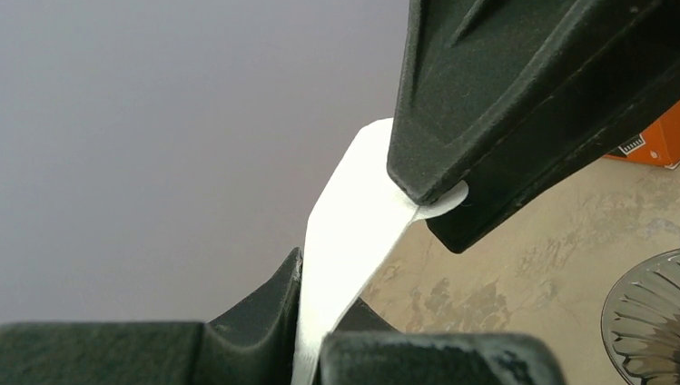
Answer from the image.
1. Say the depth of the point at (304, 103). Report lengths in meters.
Its depth is about 0.721 meters.
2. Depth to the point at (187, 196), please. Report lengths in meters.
I'd say 0.635 meters.
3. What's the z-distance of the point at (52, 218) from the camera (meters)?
Around 0.549 meters.
